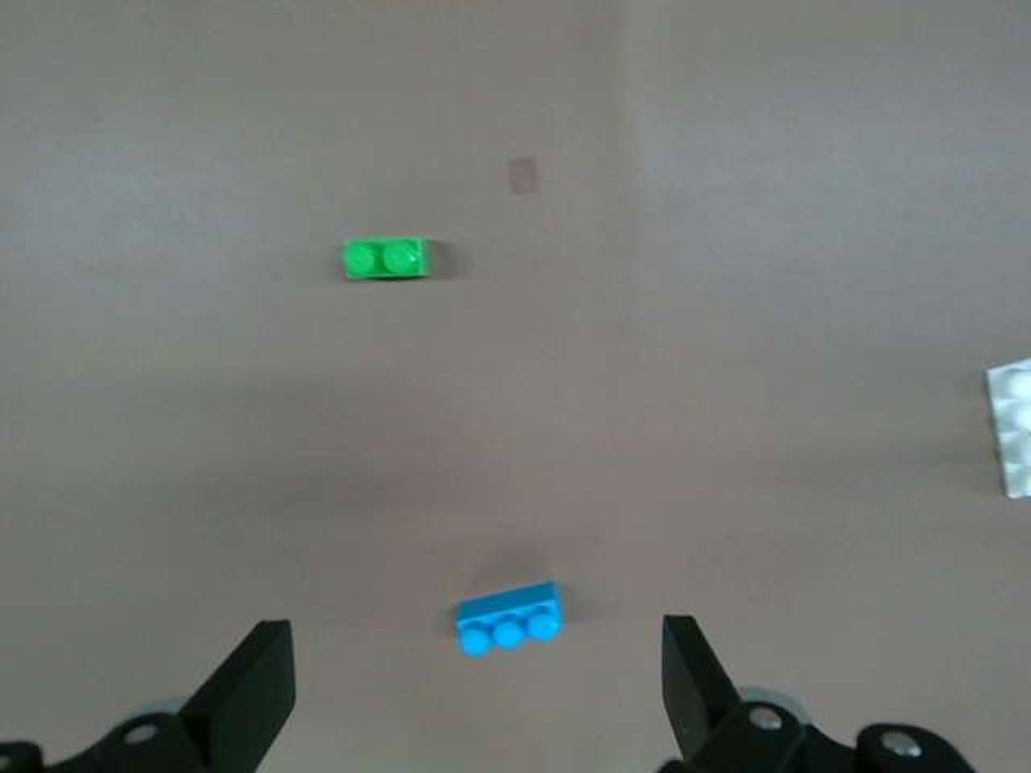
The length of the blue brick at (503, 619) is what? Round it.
10 cm
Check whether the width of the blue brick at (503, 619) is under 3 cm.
no
